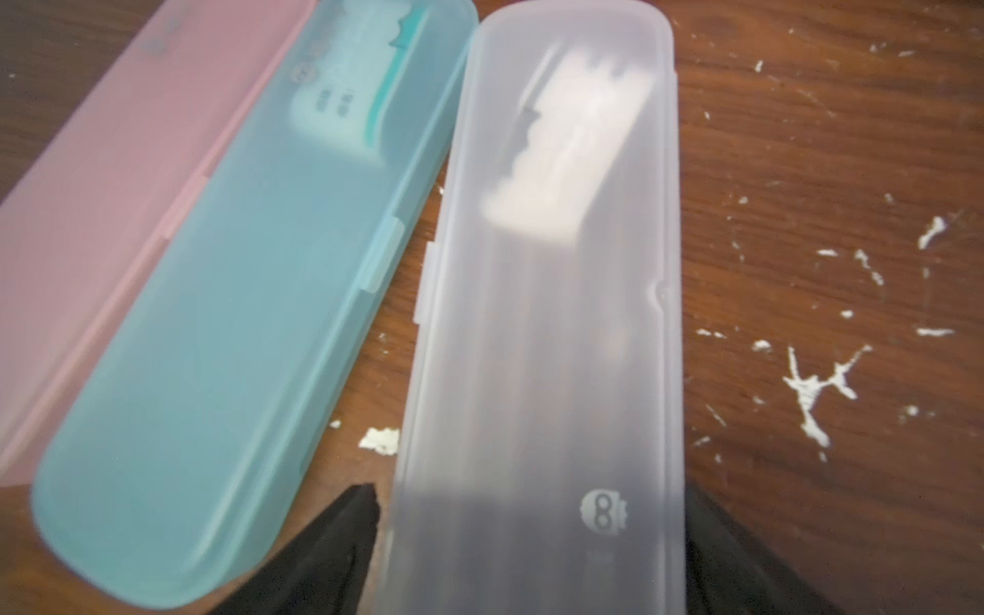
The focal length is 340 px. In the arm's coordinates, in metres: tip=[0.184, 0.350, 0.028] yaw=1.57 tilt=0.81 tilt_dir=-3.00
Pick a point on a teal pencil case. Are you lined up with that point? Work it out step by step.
Teal pencil case: at (176, 462)
Spot straight below the gripper: (506, 504)
Offset right in the picture ≈ -0.107 m
Offset up in the picture ≈ 0.008 m
Picture right, in the arm's axes = (cos(yaw), sin(yaw)) = (cos(1.57), sin(1.57)) = (0.001, 1.000)
Picture up, in the arm's axes = (-sin(yaw), cos(yaw)) = (-1.000, 0.001)
Move = offset right × picture right + offset up × picture up = -0.107 × (0.001, 1.000) + 0.008 × (-1.000, 0.001) = (-0.008, -0.107) m
Goal = tip + move = (0.184, 0.350) + (-0.008, -0.107) = (0.176, 0.243) m
Distance to move = √((-0.008)² + (-0.107)²) = 0.107 m
Lined up (within 0.02 m)? 0.107 ≥ 0.02, so no
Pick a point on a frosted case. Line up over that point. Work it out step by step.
Frosted case: at (538, 517)
Spot straight below the gripper: (506, 504)
Offset right in the picture ≈ 0.008 m
Offset up in the picture ≈ -0.003 m
Picture right, in the arm's axes = (cos(yaw), sin(yaw)) = (cos(1.57), sin(1.57)) = (0.001, 1.000)
Picture up, in the arm's axes = (-sin(yaw), cos(yaw)) = (-1.000, 0.001)
Move = offset right × picture right + offset up × picture up = 0.008 × (0.001, 1.000) + (-0.003) × (-1.000, 0.001) = (0.003, 0.008) m
Goal = tip + move = (0.184, 0.350) + (0.003, 0.008) = (0.187, 0.358) m
Distance to move = √(0.003² + 0.008²) = 0.009 m
Lined up already (within 0.02 m)? 0.009 < 0.02, so yes
